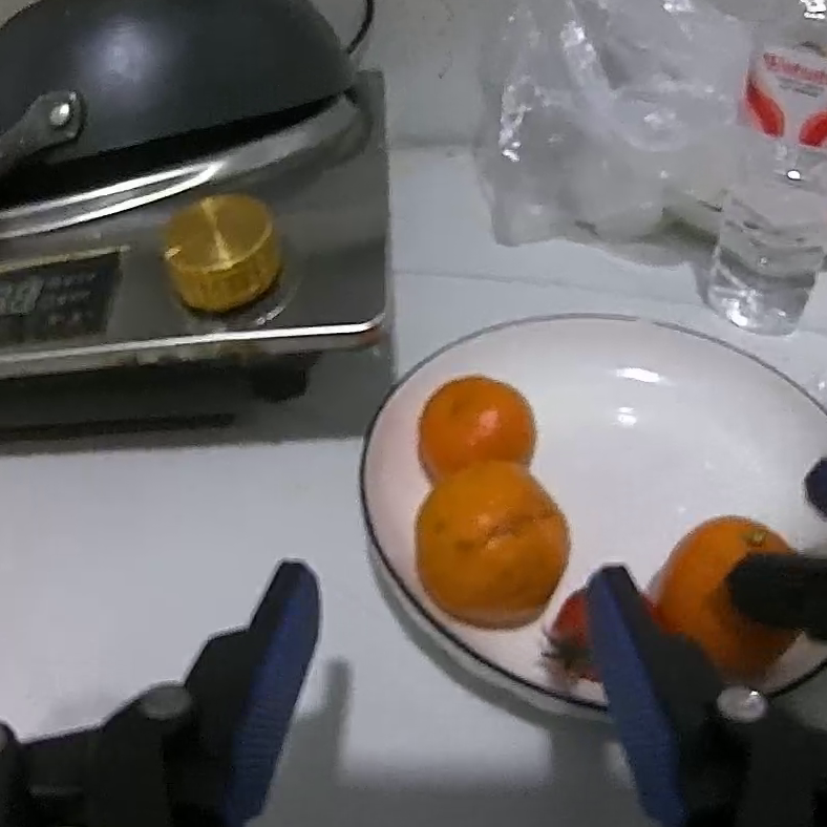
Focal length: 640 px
The large orange seen at (489,530) is approximately 1.6 inches in width.
The white plate seen at (663,430) and the large orange seen at (489,530) are 4.6 inches apart.
The nearer to the camera, of the white plate and the large orange seen at (489,530), is the large orange.
